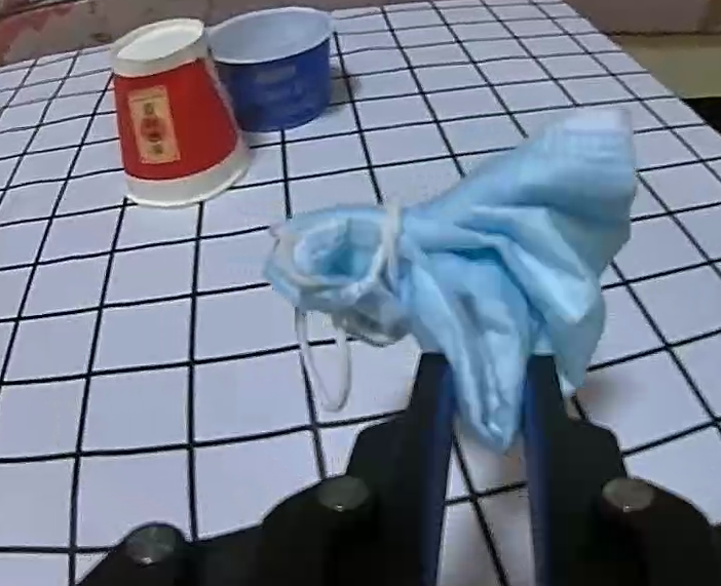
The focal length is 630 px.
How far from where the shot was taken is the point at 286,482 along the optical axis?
19.9cm

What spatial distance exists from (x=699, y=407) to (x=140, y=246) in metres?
0.252

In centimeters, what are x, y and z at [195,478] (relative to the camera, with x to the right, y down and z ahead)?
(-5.7, 6.3, 20.3)

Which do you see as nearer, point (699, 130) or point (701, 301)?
point (701, 301)

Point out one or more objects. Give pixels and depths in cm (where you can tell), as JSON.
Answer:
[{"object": "red paper cup", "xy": [175, 117], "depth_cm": 28.7}, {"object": "blue paper bowl", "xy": [282, 71], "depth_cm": 33.0}, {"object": "crumpled blue face mask", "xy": [478, 250]}]

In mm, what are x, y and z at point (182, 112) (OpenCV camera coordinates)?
(-88, -83, 287)

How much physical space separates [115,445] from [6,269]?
0.135 metres

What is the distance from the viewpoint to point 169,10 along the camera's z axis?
1.729 feet

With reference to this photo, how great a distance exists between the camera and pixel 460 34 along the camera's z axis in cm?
44.6

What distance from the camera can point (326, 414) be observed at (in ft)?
0.716

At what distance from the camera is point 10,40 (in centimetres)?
51.4

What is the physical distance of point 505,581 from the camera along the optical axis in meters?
0.167

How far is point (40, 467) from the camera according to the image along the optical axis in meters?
0.206

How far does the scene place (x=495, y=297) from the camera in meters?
0.121

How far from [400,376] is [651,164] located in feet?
0.621

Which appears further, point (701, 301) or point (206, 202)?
point (206, 202)

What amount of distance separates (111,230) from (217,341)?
0.103 meters

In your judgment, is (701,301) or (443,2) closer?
(701,301)
